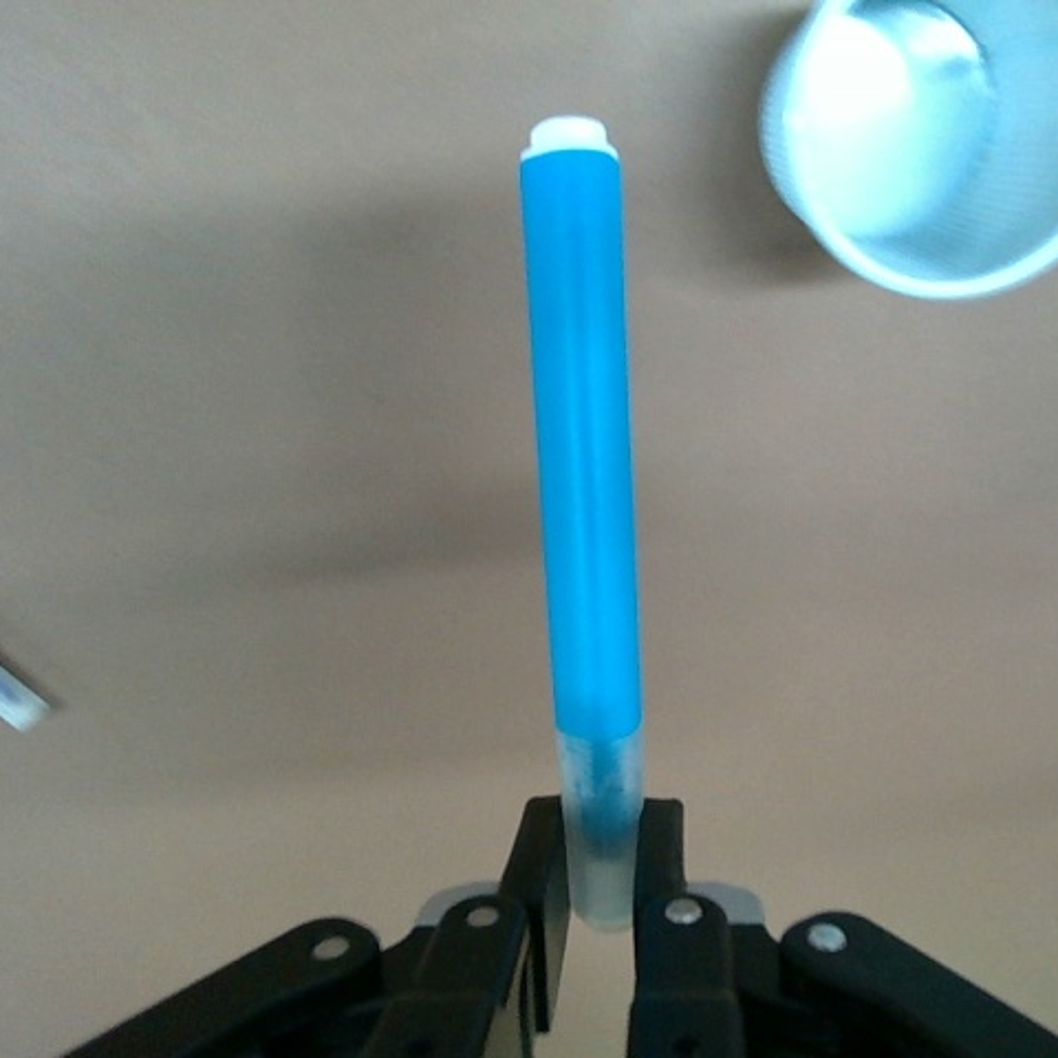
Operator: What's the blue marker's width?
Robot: 1.4 cm.
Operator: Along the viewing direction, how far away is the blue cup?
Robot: 29.1 cm.
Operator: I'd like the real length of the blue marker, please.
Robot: 12.7 cm.
